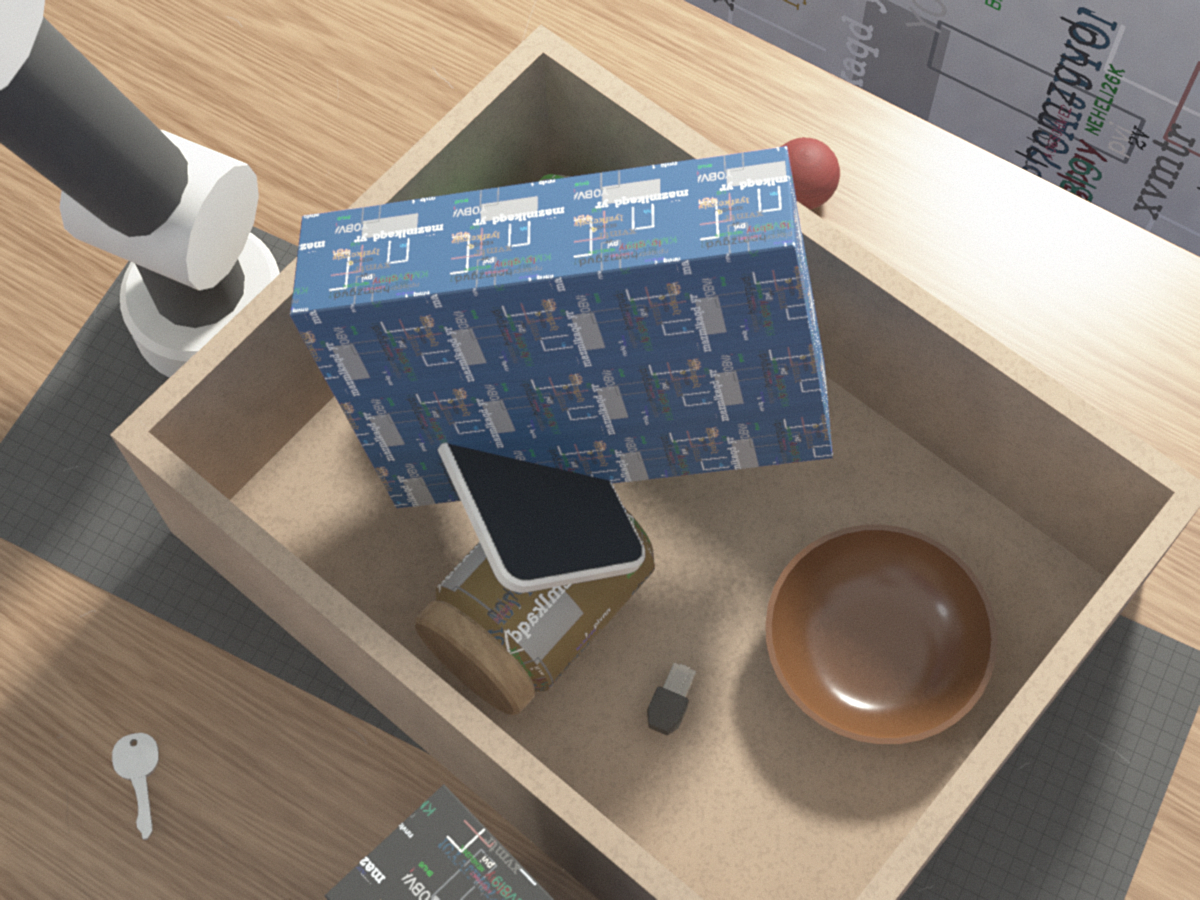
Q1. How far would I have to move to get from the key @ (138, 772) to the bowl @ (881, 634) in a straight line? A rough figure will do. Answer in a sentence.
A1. Measured point to point, the key @ (138, 772) and the bowl @ (881, 634) are 372 mm apart.

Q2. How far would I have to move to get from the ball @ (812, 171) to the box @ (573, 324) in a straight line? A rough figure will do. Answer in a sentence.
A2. Measured point to point, the ball @ (812, 171) and the box @ (573, 324) are 272 mm apart.

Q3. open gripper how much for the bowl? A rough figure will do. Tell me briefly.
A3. The width of the bowl is 112 mm.

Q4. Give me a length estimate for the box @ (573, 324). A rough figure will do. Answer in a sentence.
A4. The overall length of the box @ (573, 324) works out to 214 mm.

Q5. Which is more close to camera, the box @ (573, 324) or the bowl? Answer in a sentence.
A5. Measured from the camera, the closer of the box @ (573, 324) and the bowl is the box.

